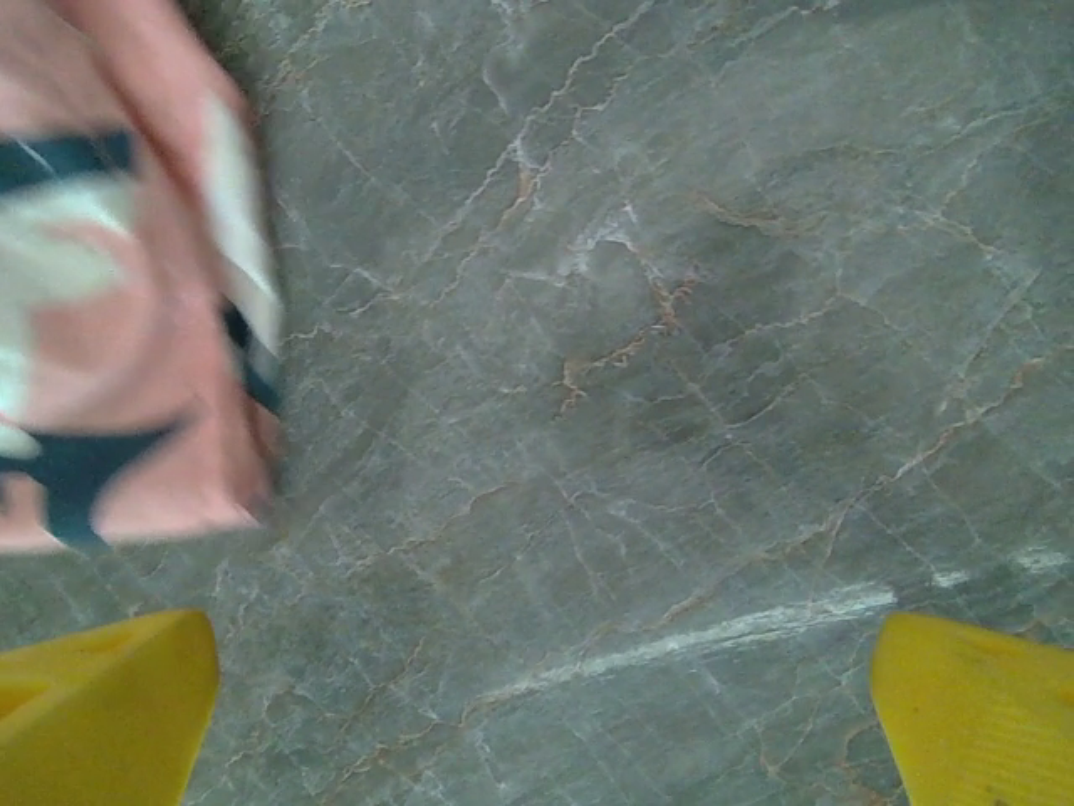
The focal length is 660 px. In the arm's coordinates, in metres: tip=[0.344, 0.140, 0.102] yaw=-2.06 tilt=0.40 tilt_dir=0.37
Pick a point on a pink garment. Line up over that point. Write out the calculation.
Pink garment: at (118, 336)
Spot straight below the gripper: (644, 470)
Gap right in the picture ≈ -0.140 m
Gap up in the picture ≈ 0.035 m
Picture right, in the arm's axes = (cos(yaw), sin(yaw)) = (cos(-2.06), sin(-2.06)) = (-0.470, -0.883)
Picture up, in the arm's axes = (-sin(yaw), cos(yaw)) = (0.883, -0.470)
Move = gap right × picture right + gap up × picture up = -0.140 × (-0.470, -0.883) + 0.035 × (0.883, -0.470) = (0.097, 0.107) m
Target = tip + move = (0.344, 0.140) + (0.097, 0.107) = (0.441, 0.247) m
Length of the move = √(0.097² + 0.107²) = 0.144 m
Lined up before the move (within 0.02 m)? 0.144 ≥ 0.02, so no
